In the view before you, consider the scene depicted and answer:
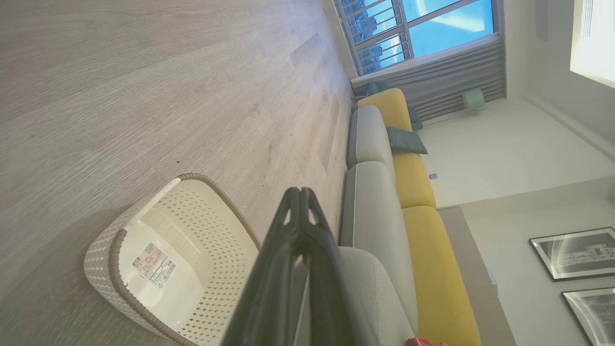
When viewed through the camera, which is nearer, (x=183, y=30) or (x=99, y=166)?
(x=99, y=166)

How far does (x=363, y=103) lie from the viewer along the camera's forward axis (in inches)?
125.18

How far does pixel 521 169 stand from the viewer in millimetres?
2410

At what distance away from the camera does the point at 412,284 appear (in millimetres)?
1427

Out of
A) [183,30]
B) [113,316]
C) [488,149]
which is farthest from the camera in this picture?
[488,149]

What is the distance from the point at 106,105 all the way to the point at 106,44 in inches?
5.59

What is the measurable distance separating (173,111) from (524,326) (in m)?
2.645

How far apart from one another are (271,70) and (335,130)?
103.4 centimetres

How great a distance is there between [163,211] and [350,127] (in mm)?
2460

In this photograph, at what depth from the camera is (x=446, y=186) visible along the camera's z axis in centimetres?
268.2

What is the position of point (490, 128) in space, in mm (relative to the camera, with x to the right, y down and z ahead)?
(2523, -520, 3115)

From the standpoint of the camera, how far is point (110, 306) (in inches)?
15.38

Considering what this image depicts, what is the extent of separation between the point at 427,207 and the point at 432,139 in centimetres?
172.6

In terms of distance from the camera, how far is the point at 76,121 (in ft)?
1.353

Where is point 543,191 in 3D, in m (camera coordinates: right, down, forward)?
(2.286, 0.238, 2.146)

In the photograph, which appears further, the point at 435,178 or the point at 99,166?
the point at 435,178

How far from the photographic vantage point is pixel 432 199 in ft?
7.447

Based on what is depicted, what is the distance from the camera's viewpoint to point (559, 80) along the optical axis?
8.997ft

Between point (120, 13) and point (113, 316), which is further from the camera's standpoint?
point (120, 13)

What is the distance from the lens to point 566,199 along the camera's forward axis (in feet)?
7.008

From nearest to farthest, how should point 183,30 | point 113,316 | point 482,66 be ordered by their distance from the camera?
1. point 113,316
2. point 183,30
3. point 482,66

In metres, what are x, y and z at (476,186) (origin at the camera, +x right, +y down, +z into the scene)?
(1.858, 0.223, 2.495)

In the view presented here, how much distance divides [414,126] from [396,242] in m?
2.798
